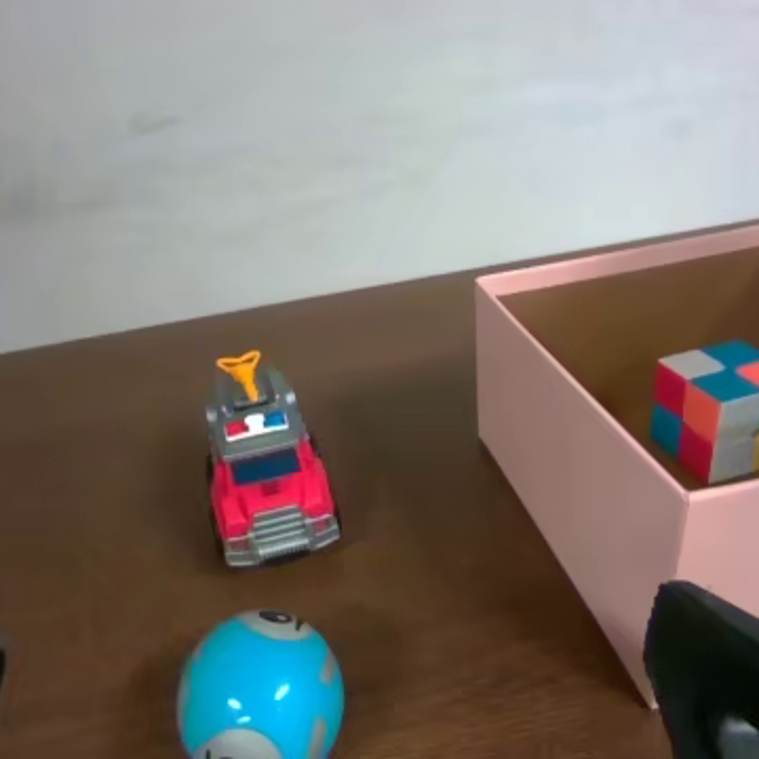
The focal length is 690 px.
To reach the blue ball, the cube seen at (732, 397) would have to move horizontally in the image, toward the left.
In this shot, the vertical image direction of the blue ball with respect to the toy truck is down.
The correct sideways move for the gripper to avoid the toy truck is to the right.
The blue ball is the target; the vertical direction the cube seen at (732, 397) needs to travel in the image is down.
